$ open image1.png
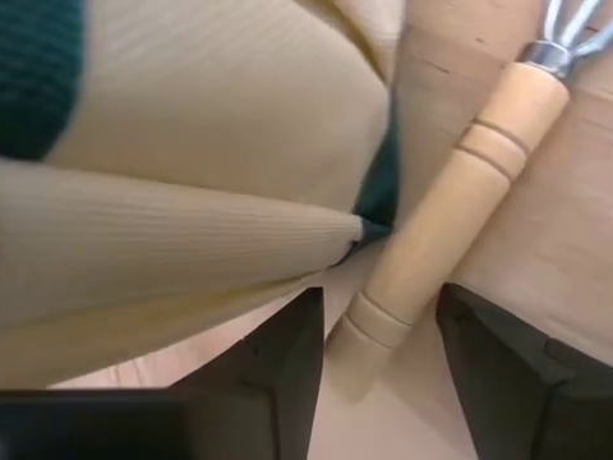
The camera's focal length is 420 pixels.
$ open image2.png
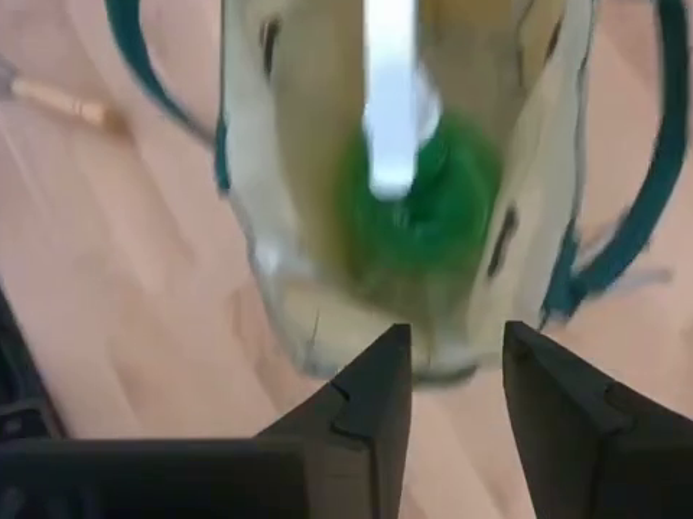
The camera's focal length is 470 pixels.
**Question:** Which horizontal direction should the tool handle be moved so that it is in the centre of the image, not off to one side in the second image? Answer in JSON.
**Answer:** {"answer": "right"}

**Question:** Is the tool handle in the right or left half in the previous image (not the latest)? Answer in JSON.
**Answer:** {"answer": "right"}

